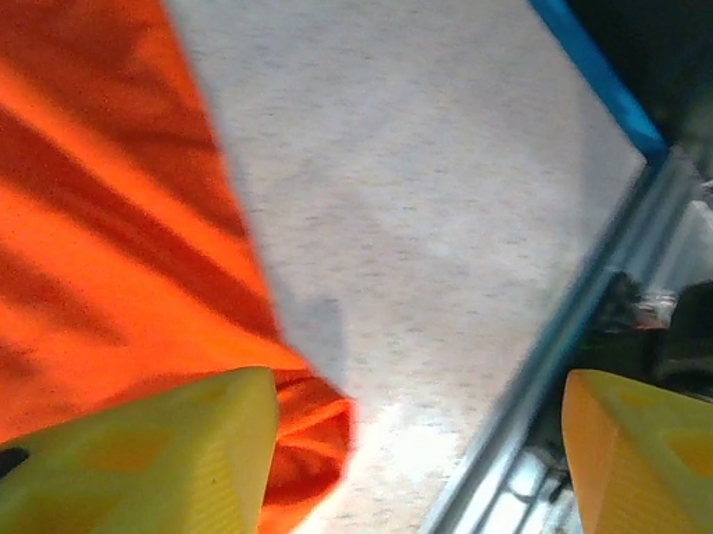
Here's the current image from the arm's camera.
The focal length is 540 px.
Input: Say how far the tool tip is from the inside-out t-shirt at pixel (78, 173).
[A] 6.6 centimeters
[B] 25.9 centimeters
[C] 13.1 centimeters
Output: [B]
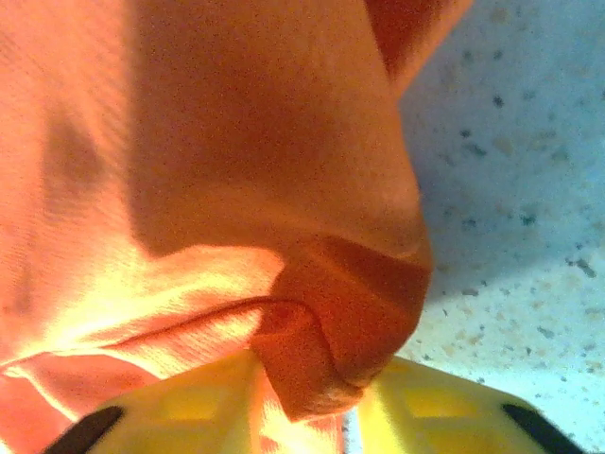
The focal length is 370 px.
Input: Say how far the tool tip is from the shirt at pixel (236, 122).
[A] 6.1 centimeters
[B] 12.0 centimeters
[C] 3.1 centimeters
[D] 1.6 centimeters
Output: [A]
